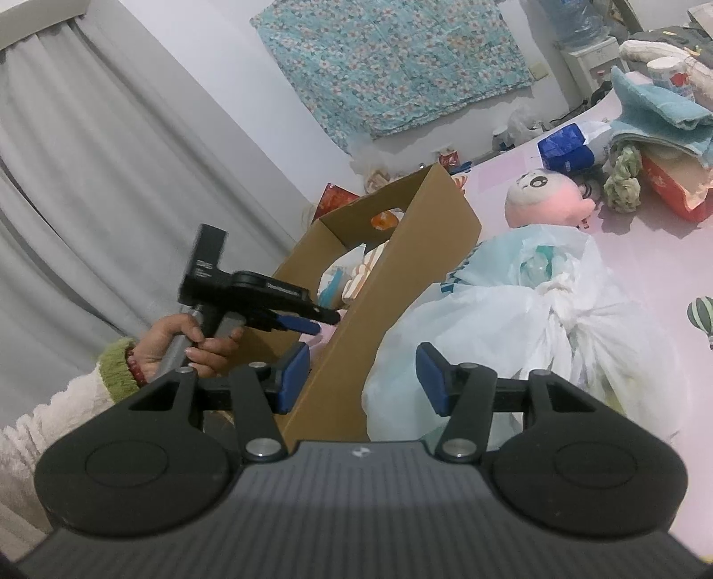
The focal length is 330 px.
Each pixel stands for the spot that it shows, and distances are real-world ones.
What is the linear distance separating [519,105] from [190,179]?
5.941ft

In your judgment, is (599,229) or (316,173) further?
(316,173)

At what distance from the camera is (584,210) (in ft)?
0.929

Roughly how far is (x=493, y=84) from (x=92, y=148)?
2110 mm

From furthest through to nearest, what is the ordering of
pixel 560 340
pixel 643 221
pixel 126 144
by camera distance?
pixel 126 144
pixel 643 221
pixel 560 340

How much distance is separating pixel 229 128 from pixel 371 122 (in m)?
0.856

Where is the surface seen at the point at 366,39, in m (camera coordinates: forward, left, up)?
(1.578, -0.033, 1.345)

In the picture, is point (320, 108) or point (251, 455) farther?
point (320, 108)

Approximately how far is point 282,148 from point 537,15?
161.4 centimetres

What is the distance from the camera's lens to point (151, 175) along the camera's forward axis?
139.1 centimetres

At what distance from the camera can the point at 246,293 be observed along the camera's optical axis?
359 millimetres

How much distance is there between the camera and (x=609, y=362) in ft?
0.502

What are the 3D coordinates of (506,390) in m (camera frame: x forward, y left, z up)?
(0.087, -0.042, -0.034)

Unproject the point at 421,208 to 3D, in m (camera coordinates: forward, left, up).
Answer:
(0.396, -0.074, 0.080)

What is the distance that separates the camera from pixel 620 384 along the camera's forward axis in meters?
0.142

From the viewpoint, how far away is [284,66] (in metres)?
1.823

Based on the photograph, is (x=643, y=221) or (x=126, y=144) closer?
(x=643, y=221)

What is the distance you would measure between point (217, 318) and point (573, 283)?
1.185 ft

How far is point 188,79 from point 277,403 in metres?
2.039

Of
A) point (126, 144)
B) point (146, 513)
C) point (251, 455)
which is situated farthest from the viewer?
point (126, 144)

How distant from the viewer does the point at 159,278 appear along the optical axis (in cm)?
139.6

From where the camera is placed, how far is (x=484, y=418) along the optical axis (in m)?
0.067

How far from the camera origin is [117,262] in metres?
1.271
